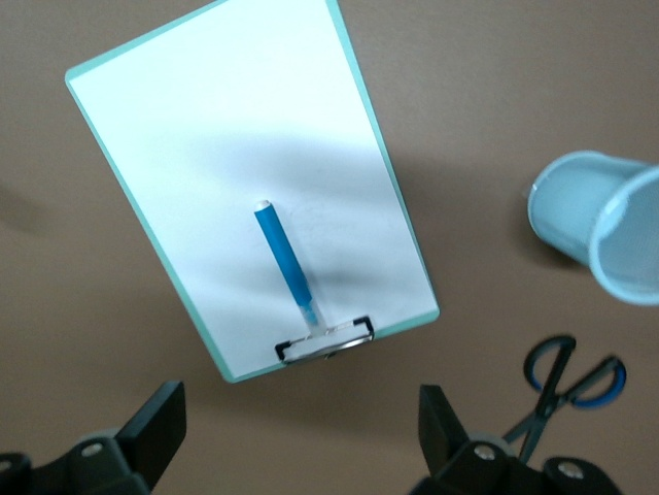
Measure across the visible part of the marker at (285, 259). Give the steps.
Real size ≈ 13.5 cm
Endpoints: (260, 202), (320, 334)
Apparent size = √((320 − 260)² + (334 − 202)²) = 145 px
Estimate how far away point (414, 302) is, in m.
0.365
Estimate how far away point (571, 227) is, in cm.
26.9
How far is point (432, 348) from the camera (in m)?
0.382
